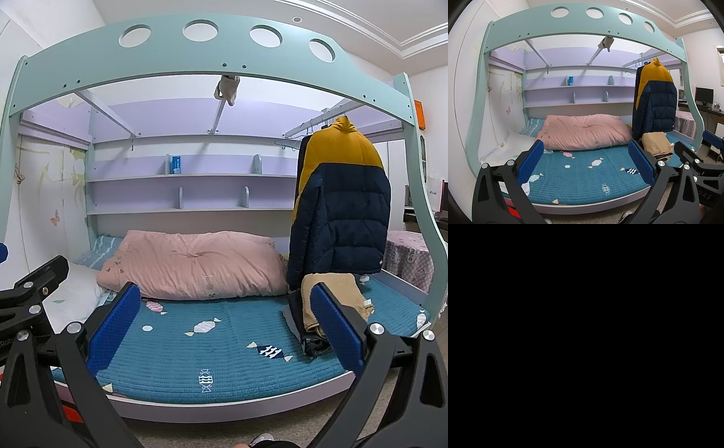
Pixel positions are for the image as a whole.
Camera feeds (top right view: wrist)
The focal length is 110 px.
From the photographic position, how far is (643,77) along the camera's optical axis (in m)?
0.942

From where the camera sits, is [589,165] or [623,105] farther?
[623,105]

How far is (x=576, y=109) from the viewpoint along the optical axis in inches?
62.87

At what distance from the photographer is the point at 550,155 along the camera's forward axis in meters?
0.896

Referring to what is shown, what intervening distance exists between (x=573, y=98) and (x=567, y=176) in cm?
113.4

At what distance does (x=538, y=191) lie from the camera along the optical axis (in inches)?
19.09

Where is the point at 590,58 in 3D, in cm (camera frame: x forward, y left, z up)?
(145.5, -7.3, 81.0)

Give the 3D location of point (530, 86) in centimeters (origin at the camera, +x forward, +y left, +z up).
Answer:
(145.2, 85.5, 39.1)

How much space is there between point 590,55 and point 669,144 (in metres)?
1.547

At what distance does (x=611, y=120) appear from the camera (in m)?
1.306

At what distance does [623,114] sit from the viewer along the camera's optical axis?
5.590 ft

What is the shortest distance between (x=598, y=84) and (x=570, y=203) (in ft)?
4.995

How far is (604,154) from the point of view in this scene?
0.909m

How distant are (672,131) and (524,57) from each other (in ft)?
7.768

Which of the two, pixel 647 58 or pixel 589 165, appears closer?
pixel 589 165

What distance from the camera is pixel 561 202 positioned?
43.4 centimetres

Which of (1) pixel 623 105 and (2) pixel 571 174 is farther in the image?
(1) pixel 623 105

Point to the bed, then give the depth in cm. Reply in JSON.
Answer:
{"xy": [579, 173], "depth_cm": 67.8}
